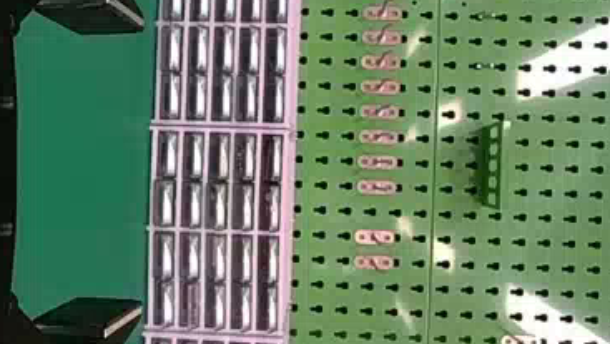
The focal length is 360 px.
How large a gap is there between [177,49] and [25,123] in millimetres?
283

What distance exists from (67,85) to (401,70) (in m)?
0.560

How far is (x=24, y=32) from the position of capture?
338 mm

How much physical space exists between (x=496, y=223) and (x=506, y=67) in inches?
12.36

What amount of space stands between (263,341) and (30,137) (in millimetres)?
423

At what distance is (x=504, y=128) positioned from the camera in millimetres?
619

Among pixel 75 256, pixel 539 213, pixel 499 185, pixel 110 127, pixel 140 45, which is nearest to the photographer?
pixel 75 256

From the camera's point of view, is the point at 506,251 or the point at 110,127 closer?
the point at 110,127

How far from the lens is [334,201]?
71.3 centimetres

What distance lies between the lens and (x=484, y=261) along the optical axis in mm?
696

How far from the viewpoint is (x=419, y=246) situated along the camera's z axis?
2.308 feet

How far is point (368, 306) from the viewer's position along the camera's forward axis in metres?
0.712

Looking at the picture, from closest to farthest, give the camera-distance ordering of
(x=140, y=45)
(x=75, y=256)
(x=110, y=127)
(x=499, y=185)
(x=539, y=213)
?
(x=75, y=256), (x=110, y=127), (x=140, y=45), (x=499, y=185), (x=539, y=213)

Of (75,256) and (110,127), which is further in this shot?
(110,127)

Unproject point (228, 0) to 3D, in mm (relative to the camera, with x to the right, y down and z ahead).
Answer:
(-121, -273, 569)

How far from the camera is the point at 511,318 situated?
0.704m

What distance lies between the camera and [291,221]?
0.670 meters

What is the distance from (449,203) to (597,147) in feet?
1.051

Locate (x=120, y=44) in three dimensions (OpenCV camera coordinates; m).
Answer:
(-0.250, -0.174, 0.490)

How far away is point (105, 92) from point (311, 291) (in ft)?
1.652

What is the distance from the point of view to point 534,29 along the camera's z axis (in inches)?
27.17

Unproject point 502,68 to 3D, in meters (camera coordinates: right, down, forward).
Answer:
(0.401, -0.209, 0.705)

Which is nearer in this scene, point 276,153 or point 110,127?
point 110,127
